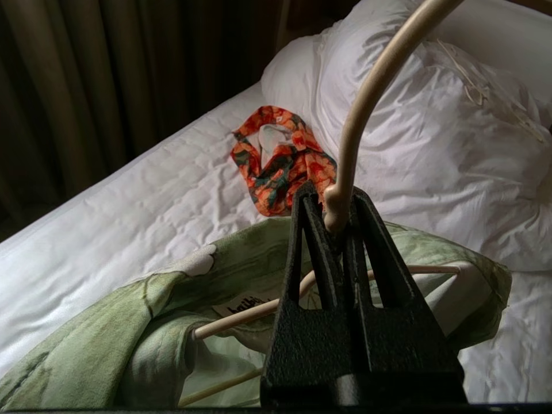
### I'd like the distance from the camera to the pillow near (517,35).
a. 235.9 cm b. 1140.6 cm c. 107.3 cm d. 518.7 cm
c. 107.3 cm

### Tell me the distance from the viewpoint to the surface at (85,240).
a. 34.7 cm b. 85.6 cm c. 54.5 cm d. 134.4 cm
b. 85.6 cm

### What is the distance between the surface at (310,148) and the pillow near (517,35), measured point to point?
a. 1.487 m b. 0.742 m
b. 0.742 m

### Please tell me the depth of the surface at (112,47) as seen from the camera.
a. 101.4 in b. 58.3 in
b. 58.3 in

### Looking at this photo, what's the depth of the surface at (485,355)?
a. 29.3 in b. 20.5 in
a. 29.3 in

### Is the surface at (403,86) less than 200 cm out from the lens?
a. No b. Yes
b. Yes

